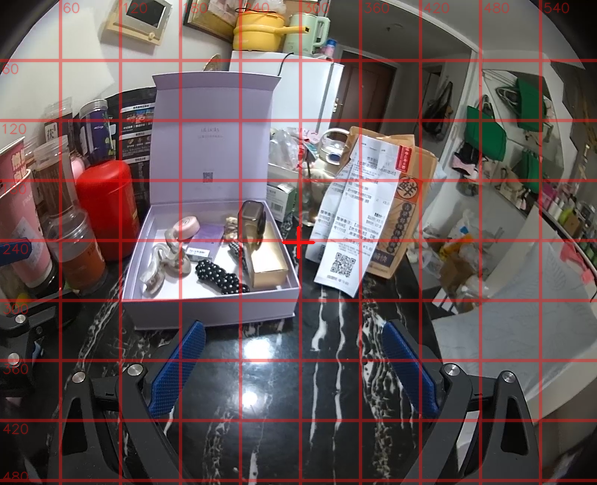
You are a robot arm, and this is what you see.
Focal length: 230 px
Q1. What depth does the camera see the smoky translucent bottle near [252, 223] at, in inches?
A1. approximately 11.4 inches

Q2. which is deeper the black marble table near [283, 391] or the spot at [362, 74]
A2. the spot at [362, 74]

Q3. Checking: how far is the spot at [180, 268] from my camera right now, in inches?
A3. approximately 12.3 inches

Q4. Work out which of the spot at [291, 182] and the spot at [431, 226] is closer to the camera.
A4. the spot at [291, 182]

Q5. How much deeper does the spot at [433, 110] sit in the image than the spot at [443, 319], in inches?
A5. approximately 33.6 inches

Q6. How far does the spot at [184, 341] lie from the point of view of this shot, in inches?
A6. approximately 3.3 inches

